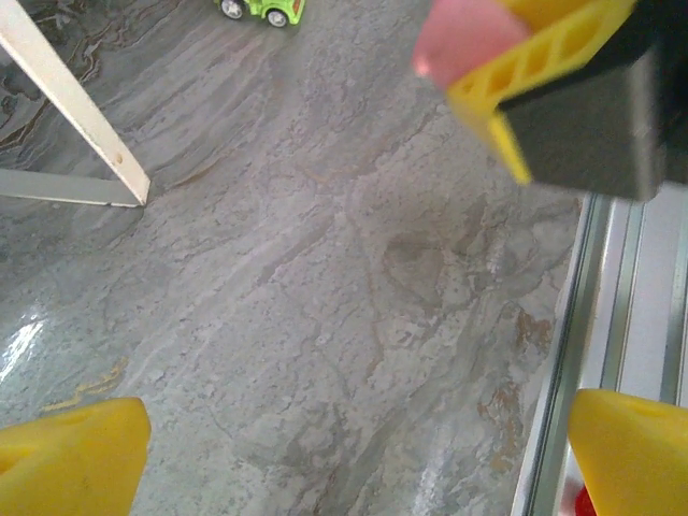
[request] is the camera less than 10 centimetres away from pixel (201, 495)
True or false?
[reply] False
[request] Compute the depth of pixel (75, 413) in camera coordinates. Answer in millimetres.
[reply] I'd say 81 millimetres.
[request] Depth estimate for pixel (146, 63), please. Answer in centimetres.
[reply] About 20.7 centimetres from the camera.
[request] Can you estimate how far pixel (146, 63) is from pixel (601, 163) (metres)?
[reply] About 0.205 metres, straight-line.
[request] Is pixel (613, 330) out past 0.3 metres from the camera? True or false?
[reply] False
